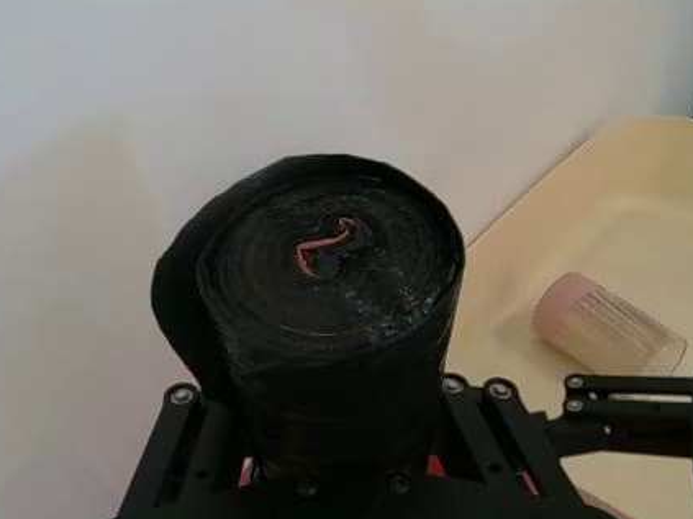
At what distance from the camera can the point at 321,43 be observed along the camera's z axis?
0.25 m

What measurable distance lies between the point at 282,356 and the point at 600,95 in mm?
455

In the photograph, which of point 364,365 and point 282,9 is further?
point 282,9

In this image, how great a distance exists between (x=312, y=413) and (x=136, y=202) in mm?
130

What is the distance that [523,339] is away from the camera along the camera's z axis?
0.45 metres

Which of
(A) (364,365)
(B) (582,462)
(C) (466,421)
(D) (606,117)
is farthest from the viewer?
(D) (606,117)

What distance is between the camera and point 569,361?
0.43m

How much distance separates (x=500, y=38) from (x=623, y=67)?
7.71 inches

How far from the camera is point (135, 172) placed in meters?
0.21

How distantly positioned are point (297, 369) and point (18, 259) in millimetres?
126

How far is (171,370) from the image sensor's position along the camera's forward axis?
25.6cm

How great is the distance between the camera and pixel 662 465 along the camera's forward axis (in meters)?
0.37

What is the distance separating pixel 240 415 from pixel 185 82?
0.390ft

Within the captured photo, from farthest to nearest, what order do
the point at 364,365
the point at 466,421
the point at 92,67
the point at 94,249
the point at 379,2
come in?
1. the point at 379,2
2. the point at 94,249
3. the point at 92,67
4. the point at 466,421
5. the point at 364,365

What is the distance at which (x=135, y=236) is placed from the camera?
21.9 cm

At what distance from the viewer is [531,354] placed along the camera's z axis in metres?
0.44

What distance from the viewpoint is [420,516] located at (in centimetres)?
10.8

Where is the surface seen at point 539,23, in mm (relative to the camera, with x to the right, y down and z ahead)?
(111, -136, 376)

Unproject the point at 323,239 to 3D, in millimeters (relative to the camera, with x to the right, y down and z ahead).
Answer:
(-4, -4, 118)

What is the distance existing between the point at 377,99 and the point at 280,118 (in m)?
0.06

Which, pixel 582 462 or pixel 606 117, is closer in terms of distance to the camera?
pixel 582 462

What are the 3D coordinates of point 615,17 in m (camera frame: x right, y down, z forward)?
(0.184, -0.167, 0.449)

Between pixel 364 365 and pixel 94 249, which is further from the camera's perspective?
pixel 94 249
